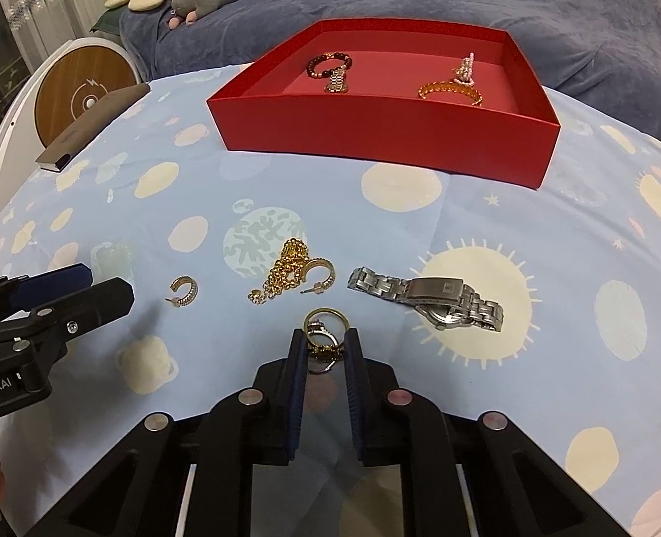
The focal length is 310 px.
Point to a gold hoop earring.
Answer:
[183,291]

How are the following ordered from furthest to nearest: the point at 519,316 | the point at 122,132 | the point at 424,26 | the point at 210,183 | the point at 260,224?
the point at 122,132 > the point at 424,26 > the point at 210,183 > the point at 260,224 > the point at 519,316

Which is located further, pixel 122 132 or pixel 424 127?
pixel 122 132

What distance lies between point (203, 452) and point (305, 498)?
0.226 ft

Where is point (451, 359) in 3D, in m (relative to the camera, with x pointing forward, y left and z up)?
(0.124, -0.052, -0.040)

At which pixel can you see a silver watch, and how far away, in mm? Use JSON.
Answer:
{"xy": [431, 299], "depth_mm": 129}

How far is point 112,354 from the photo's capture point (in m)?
0.144

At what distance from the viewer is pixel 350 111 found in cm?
17.1

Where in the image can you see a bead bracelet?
(329, 64)

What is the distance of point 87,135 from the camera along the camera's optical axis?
0.329m

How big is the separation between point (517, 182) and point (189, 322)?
0.693 feet

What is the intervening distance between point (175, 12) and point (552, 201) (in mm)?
1311

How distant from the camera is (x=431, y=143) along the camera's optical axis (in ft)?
0.560

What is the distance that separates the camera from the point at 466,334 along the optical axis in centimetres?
12.9

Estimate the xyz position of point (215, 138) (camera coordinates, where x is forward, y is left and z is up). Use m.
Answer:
(0.249, 0.104, 0.116)

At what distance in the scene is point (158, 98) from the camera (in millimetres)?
354

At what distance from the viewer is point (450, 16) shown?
50.0 cm

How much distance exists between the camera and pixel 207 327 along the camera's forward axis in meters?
0.148

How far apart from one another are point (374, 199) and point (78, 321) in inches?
6.57

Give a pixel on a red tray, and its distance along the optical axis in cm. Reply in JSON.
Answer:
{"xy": [375, 140], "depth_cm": 18.5}

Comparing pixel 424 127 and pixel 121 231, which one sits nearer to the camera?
pixel 424 127

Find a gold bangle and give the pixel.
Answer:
(449, 92)
